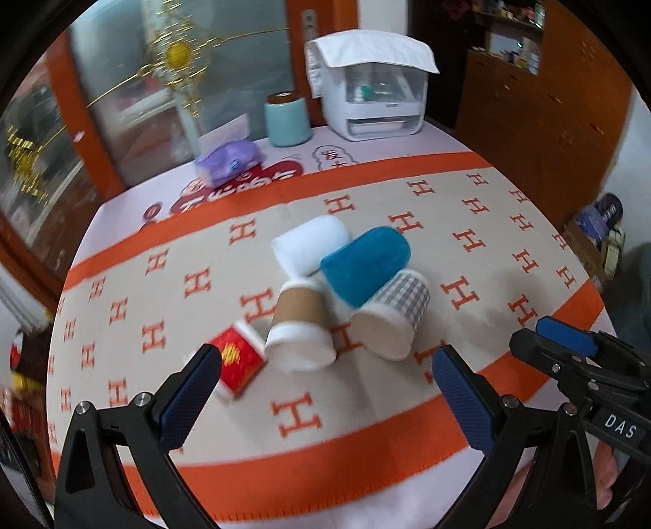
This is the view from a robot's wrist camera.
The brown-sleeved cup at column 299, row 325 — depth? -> Looks like 0.23 meters.
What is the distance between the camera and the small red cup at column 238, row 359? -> Roughly 0.23 meters from the viewpoint.
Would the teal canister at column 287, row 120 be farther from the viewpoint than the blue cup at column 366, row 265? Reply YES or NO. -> YES
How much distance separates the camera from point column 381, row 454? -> I'd say 0.21 meters.
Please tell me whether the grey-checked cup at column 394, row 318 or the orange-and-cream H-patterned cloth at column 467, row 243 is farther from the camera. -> The orange-and-cream H-patterned cloth.
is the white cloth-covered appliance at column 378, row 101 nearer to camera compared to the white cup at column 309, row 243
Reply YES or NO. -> NO
